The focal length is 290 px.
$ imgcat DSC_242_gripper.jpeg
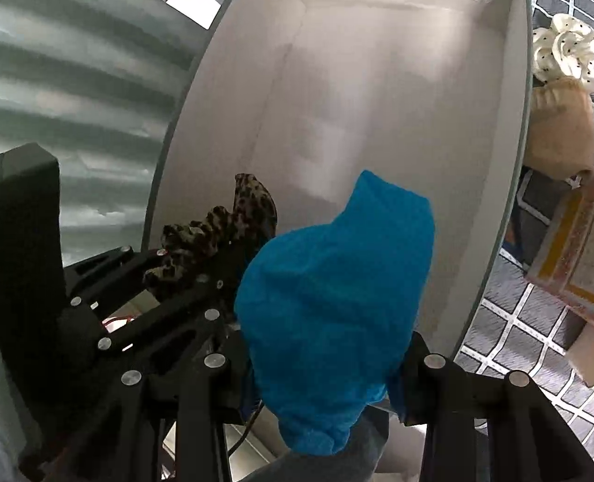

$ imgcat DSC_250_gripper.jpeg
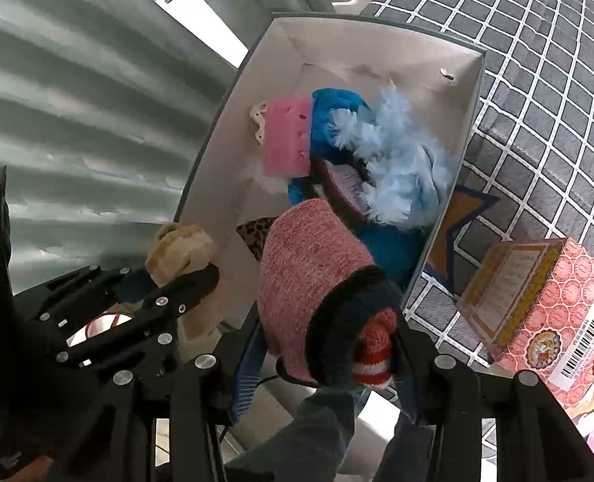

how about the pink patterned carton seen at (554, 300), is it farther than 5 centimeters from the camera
Yep
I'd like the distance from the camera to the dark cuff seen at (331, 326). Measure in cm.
8.2 centimeters
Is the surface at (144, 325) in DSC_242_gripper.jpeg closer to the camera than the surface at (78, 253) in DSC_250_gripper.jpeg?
Yep
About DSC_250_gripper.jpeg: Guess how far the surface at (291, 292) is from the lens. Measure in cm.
9.2 centimeters
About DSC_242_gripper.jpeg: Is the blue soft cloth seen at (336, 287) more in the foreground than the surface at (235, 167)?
Yep
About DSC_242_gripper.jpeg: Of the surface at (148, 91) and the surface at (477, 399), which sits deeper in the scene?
The surface at (148, 91)
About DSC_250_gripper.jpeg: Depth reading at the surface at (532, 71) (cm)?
19.8 centimeters
